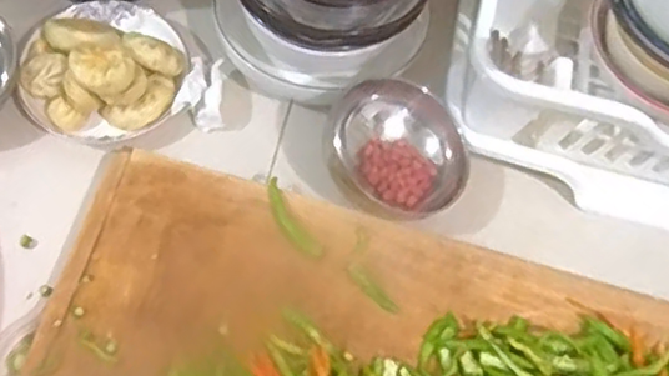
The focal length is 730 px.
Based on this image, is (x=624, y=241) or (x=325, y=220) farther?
(x=624, y=241)

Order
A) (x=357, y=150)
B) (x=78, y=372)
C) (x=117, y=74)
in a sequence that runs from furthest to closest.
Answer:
(x=357, y=150) > (x=117, y=74) > (x=78, y=372)

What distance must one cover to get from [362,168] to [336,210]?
0.052 m

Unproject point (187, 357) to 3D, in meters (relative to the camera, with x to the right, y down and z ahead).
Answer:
(-0.125, 0.141, 0.624)

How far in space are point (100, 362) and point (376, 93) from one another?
348 millimetres

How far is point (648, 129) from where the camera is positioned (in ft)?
2.147

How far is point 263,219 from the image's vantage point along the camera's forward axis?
2.281 ft

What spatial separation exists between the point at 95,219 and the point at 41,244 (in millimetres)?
57

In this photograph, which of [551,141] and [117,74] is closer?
[117,74]

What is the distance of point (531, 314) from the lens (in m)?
0.703

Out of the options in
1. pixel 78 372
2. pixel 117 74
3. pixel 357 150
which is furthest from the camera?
pixel 357 150

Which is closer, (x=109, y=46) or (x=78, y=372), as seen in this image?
(x=78, y=372)

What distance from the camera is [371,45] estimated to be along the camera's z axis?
0.725 metres

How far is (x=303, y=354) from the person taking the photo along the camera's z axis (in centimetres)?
62.9

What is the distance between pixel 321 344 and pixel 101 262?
205 millimetres

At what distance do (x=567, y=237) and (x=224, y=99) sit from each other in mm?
413

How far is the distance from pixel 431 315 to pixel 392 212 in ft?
0.310

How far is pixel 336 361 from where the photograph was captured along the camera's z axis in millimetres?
632

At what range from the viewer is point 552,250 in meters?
0.910

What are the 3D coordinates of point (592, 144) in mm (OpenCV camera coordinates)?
(228, -44, 739)

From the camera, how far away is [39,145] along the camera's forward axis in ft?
2.341

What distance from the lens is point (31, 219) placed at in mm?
675

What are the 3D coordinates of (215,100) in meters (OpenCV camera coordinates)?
(-0.124, -0.090, 0.751)
